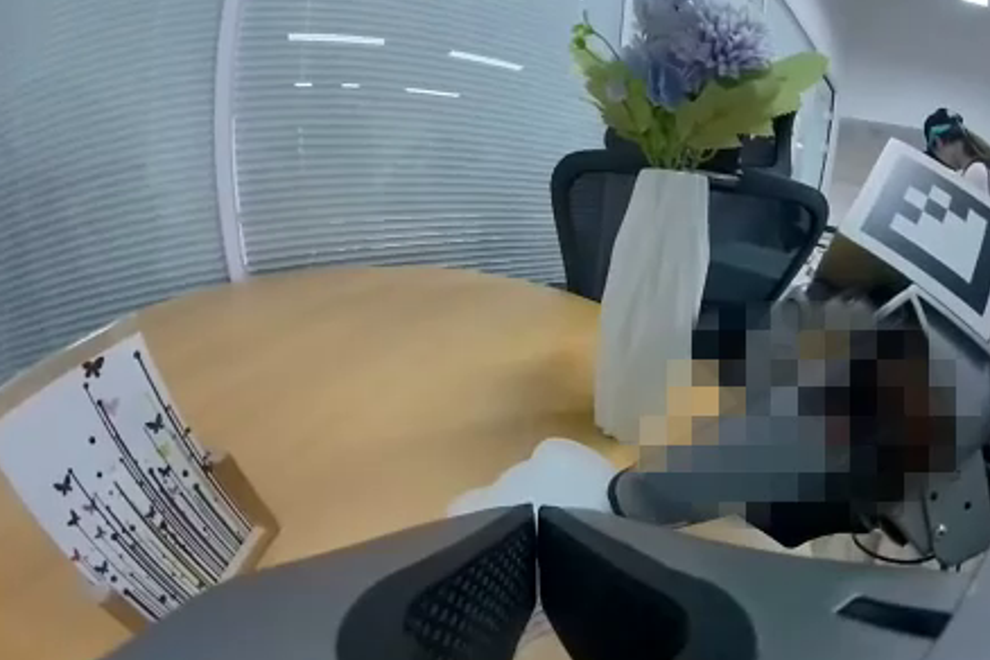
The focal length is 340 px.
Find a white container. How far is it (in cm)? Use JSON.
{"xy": [661, 254], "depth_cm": 20.8}
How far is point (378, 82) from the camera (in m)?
0.661
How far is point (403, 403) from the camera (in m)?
0.297
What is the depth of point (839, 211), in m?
2.948
